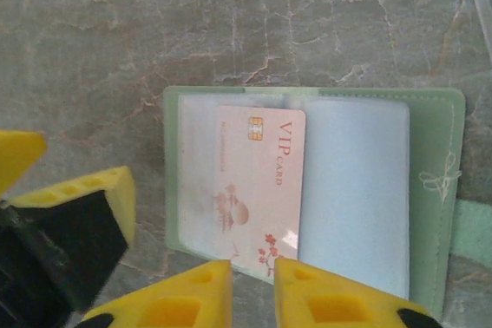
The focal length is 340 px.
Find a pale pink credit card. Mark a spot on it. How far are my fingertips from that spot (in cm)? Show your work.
Where the fingertips would meet: at (252, 273), depth ≈ 9.3 cm
Pale pink credit card: at (261, 140), depth ≈ 17.0 cm
Forward = object depth − fingertip depth = 17.0 − 9.3 = 7.7 cm
Right of the fingertips ≈ 0.5 cm
Down from the fingertips ≈ -3.8 cm
Distance = √(forward² + right² + down²) = √(7.7² + 0.5² + (-3.8)²) = 8.6 cm
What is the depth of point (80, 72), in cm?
28.5
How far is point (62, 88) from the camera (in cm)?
30.5
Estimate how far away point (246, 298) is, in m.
0.196
